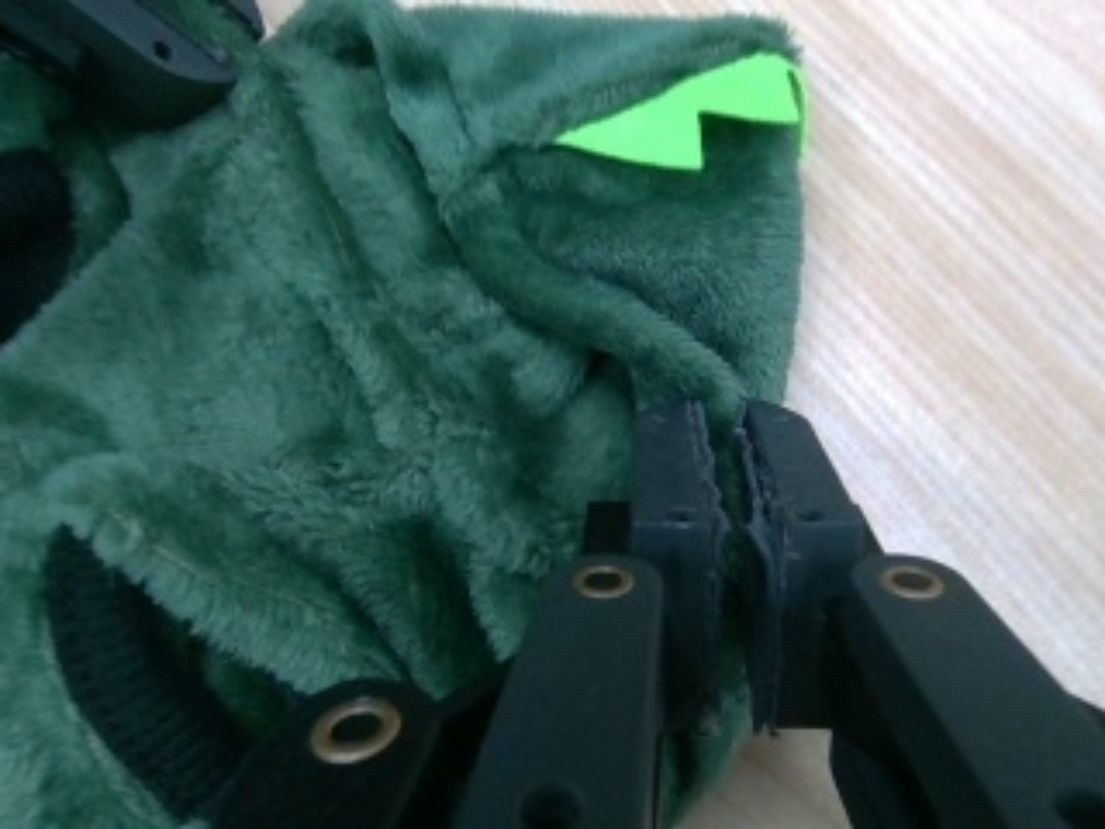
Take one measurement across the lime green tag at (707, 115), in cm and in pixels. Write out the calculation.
Actual size ≈ 3.2 cm
Opposite edges: (568, 144), (801, 96)
Apparent size = √((801 - 568)² + (144 - 96)²) = 238 px
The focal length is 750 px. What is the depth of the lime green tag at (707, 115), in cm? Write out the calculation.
Distance = focal length × actual size / apparent size = 750 × 3.2 / 238 = 10.1 cm
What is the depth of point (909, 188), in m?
0.136
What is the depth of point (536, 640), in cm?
6.1
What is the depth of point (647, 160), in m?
0.095
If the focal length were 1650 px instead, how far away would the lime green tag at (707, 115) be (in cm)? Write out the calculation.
Distance = focal length × actual size / apparent size = 1650 × 3.2 / 238 = 22.2 cm
